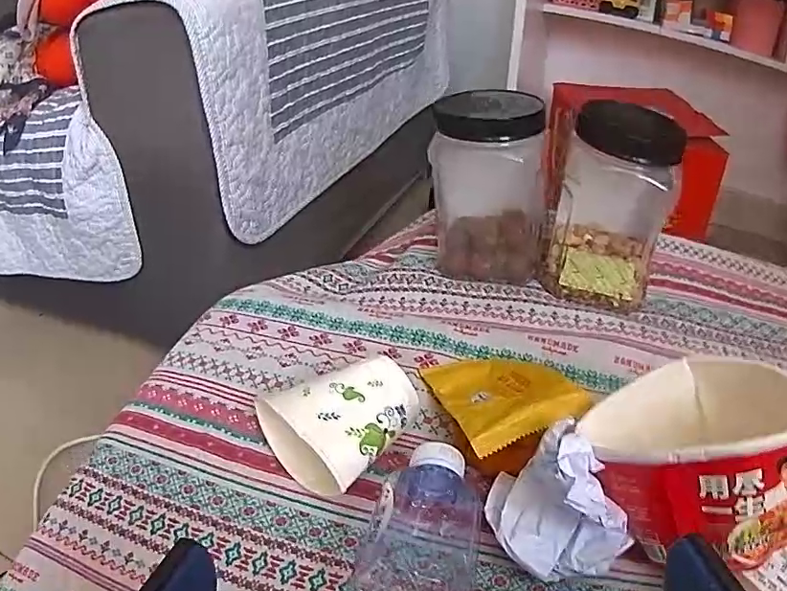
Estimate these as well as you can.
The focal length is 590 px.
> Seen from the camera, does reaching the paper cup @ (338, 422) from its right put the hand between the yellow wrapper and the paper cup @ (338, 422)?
yes
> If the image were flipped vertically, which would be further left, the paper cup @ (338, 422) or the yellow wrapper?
the paper cup
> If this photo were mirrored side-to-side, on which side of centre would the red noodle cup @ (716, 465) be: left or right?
left
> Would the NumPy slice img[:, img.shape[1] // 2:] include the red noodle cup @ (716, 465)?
yes
